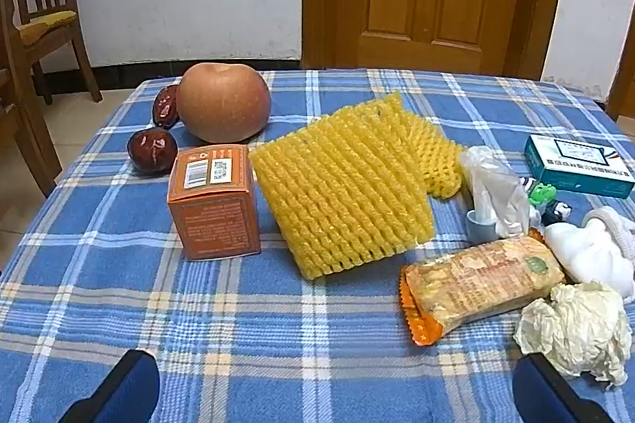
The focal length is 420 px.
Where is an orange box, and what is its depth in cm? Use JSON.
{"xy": [213, 211], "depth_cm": 21.3}
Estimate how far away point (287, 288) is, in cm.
22.4
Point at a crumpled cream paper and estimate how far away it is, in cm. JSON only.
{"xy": [578, 328], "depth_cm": 16.3}
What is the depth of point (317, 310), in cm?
21.5
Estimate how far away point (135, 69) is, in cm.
165.8
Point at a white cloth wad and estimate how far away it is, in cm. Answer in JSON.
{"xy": [594, 246], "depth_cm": 20.8}
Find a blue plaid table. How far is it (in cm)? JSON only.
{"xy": [315, 397], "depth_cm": 17.8}
